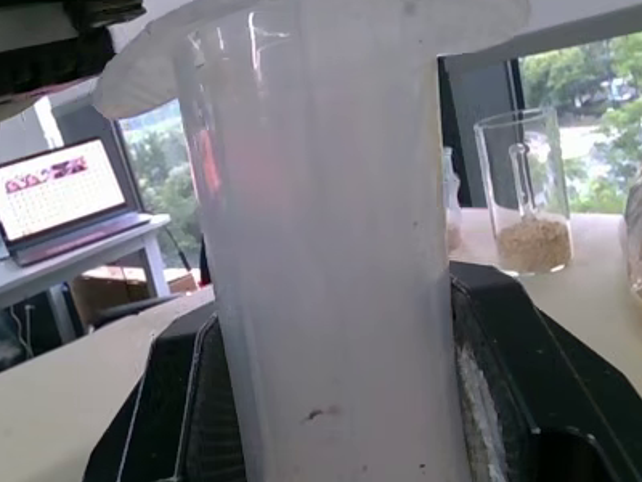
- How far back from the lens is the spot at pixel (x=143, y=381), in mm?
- 75 millimeters
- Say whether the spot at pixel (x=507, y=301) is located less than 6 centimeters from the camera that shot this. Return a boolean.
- false
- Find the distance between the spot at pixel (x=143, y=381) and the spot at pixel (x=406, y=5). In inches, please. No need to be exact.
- 2 inches
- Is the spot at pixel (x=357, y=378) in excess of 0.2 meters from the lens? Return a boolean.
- false
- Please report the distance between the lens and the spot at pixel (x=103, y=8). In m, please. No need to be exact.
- 0.15 meters
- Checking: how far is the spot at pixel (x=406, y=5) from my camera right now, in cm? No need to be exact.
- 8 centimeters
